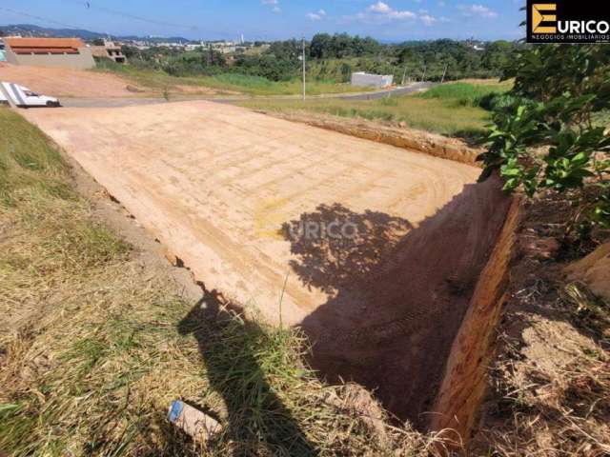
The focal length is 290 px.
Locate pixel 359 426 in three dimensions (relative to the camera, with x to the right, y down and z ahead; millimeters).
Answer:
(389, 1404, 2023)

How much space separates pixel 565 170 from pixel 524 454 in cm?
177

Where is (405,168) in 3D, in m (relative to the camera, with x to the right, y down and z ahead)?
(3.82, -2.30, 10.84)

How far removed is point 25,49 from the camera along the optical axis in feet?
120

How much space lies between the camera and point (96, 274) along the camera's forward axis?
11.8 feet

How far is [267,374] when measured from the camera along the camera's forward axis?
7.70 ft

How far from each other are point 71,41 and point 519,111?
54.9 m

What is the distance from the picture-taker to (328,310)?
5.45 metres

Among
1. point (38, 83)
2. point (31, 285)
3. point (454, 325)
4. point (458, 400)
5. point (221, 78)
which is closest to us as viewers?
point (458, 400)

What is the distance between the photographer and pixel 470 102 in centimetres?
2347

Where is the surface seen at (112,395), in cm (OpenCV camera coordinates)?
(-146, 127, 217)

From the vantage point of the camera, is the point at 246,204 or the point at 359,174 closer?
the point at 246,204

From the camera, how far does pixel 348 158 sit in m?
11.6

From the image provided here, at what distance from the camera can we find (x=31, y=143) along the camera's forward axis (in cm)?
916

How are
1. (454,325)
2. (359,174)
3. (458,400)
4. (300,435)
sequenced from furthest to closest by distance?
1. (359,174)
2. (454,325)
3. (458,400)
4. (300,435)

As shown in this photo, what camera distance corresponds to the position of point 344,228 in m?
7.48

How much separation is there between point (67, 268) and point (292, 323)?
11.2 ft

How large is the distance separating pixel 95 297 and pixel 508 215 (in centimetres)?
824

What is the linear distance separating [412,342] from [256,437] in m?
3.69

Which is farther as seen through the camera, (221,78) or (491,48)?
(491,48)

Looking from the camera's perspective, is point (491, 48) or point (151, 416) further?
point (491, 48)

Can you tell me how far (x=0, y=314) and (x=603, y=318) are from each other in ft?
18.1

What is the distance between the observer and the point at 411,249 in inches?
271
